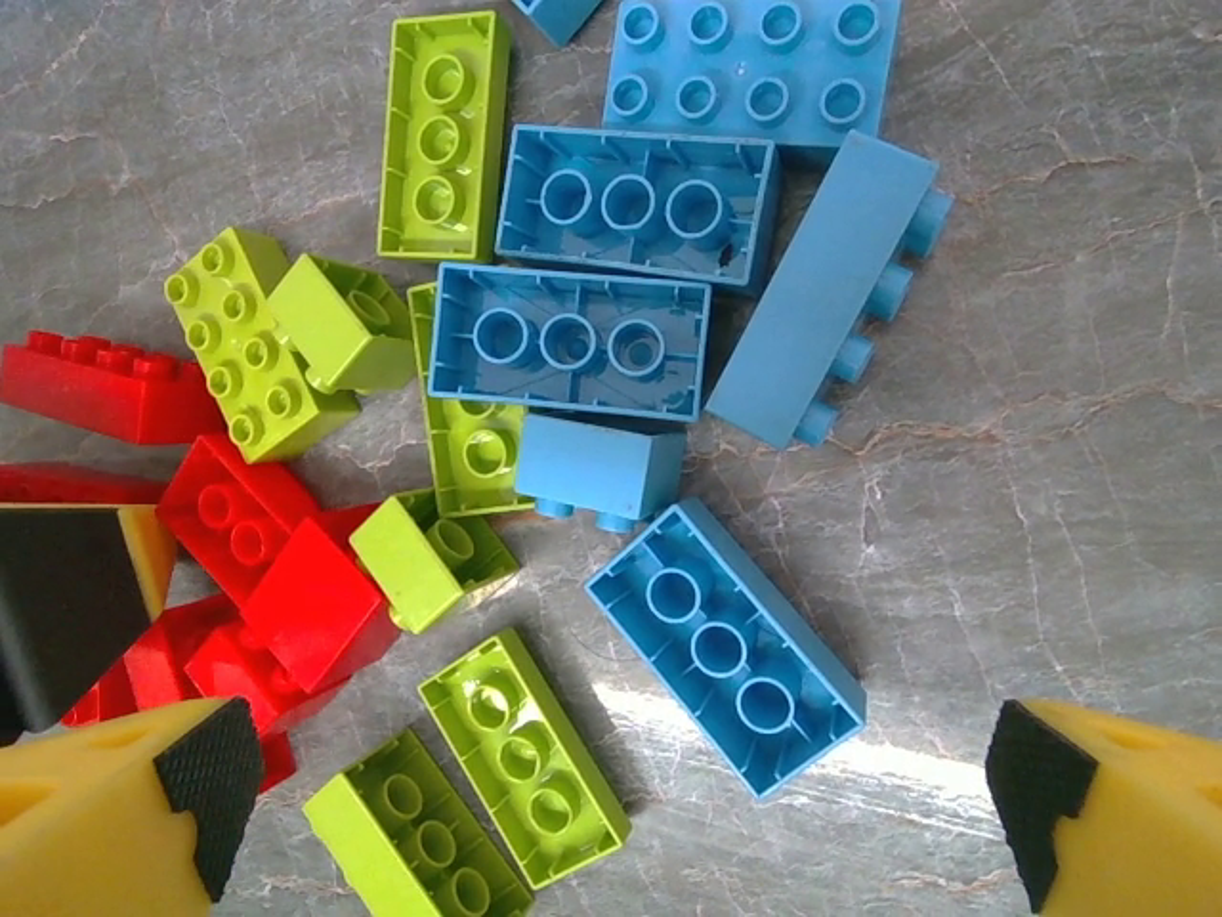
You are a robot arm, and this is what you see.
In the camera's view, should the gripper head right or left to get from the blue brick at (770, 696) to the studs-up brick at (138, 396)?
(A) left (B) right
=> (A) left
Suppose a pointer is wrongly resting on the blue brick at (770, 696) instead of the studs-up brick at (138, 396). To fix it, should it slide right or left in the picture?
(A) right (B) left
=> (B) left
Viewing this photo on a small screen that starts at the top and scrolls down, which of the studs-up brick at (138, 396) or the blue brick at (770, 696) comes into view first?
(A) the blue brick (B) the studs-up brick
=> (B) the studs-up brick
